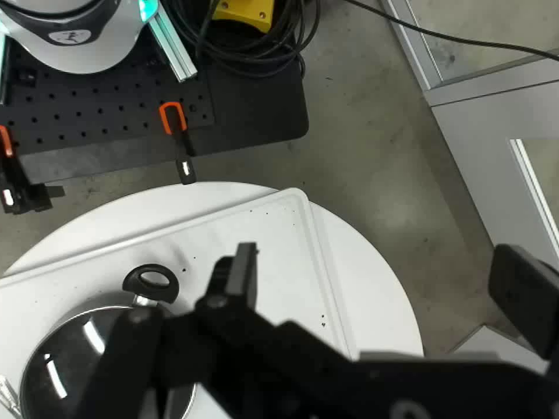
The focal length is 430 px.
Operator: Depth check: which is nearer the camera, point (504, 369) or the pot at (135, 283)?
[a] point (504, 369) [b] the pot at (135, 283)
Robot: a
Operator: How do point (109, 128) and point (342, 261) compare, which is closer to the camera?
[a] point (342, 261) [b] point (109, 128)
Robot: b
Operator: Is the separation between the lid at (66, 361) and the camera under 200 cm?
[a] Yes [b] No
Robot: a
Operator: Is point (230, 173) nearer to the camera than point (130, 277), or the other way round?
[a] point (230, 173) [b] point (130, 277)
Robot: b
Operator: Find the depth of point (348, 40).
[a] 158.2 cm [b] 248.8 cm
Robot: a
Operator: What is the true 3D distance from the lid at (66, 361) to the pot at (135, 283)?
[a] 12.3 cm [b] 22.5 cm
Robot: b
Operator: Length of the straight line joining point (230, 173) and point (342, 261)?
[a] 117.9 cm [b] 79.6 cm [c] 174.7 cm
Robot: b
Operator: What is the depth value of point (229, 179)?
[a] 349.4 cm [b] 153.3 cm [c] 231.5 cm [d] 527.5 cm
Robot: b
